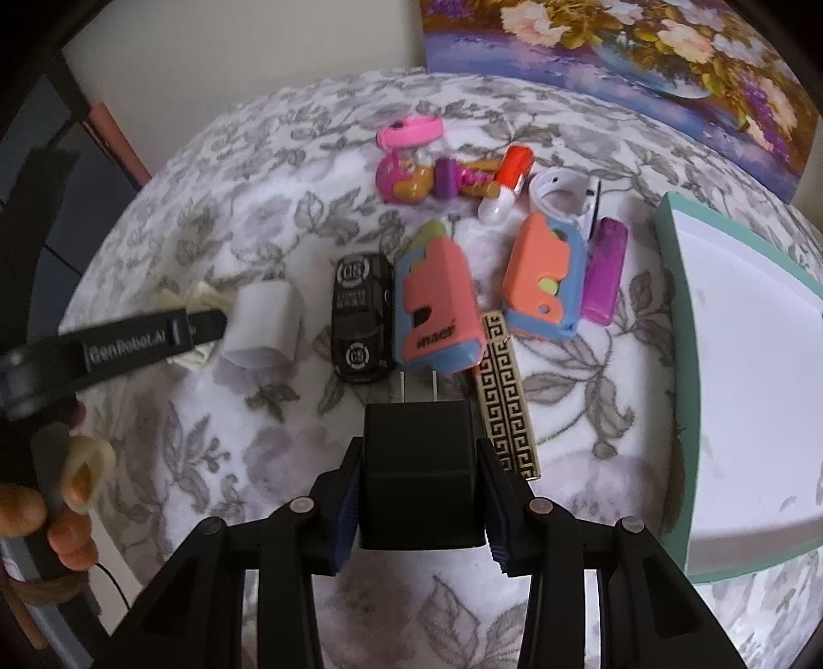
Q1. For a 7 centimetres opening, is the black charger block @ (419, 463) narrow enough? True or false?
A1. true

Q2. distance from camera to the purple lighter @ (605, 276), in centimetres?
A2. 14.9 centimetres

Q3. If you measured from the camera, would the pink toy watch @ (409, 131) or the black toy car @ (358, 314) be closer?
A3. the black toy car

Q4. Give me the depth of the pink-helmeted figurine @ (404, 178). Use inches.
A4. 6.8 inches

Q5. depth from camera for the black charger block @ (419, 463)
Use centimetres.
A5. 9.6 centimetres

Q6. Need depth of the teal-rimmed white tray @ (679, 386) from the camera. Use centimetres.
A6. 12.2 centimetres

